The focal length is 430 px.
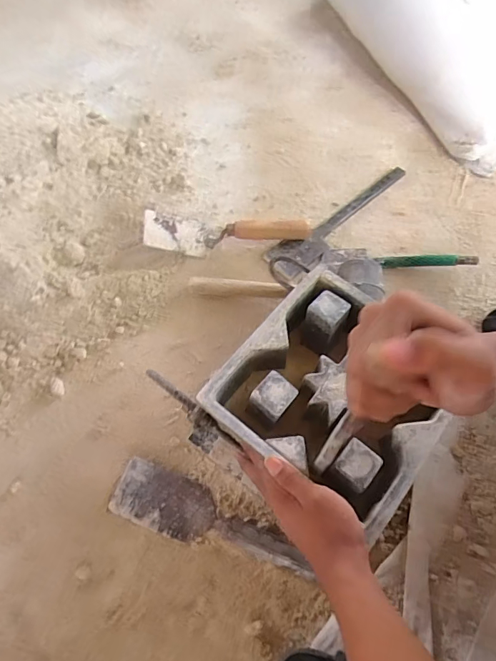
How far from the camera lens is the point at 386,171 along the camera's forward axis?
0.785m

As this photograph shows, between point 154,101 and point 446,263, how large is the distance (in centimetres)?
66.6

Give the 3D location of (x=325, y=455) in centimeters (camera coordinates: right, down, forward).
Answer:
(7.4, 11.9, 40.8)

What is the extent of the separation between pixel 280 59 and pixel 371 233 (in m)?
0.510

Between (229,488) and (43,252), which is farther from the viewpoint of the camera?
(43,252)

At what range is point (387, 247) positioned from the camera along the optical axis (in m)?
0.709

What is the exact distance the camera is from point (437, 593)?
0.496 metres

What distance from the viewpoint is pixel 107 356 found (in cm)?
63.8

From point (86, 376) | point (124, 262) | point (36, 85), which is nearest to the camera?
point (86, 376)

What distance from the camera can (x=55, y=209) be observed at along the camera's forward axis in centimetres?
72.5

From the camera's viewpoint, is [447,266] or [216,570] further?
[447,266]

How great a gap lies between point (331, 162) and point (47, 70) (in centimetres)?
66.9

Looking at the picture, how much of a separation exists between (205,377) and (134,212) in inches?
13.22

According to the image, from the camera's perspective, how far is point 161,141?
83.2 cm

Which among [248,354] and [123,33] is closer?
[248,354]

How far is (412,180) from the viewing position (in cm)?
78.1

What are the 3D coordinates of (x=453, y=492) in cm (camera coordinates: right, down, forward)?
(25.9, 20.4, 53.4)

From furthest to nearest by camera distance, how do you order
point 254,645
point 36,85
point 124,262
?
point 36,85 > point 124,262 > point 254,645

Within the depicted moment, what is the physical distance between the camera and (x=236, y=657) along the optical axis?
18.99 inches

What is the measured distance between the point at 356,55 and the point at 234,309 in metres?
0.698

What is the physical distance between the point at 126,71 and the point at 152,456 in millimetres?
846

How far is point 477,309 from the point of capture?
2.156 feet

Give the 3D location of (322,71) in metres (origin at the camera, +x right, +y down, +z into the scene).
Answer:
(0.165, -0.570, 0.926)
